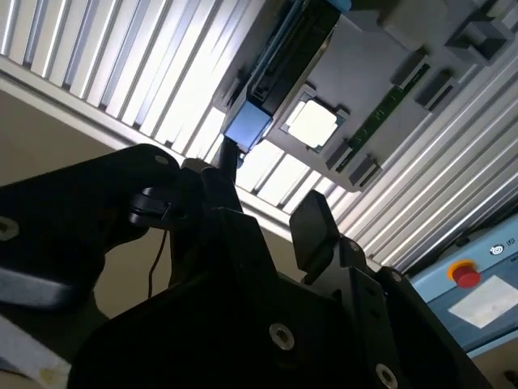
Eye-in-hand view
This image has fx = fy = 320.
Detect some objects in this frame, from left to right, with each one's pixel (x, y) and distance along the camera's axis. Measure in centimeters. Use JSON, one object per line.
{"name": "white square chip", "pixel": [310, 122], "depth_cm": 33.7}
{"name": "green circuit board", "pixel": [395, 96], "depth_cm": 32.1}
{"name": "white square chip", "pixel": [495, 297], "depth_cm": 45.3}

